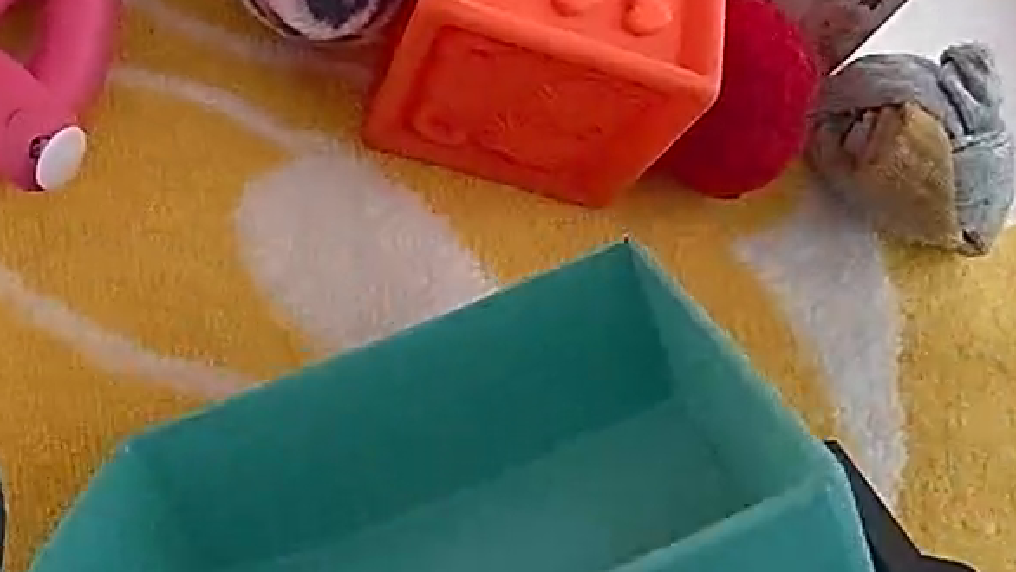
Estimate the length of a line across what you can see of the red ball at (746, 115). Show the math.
Physical span ≈ 3.9 cm
Endpoints: (713, 196), (787, 18)
Span in pixels = √((787 - 713)² + (196 - 18)²) = 193 px
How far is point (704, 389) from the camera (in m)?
0.121
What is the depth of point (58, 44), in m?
0.188
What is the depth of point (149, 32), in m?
0.212
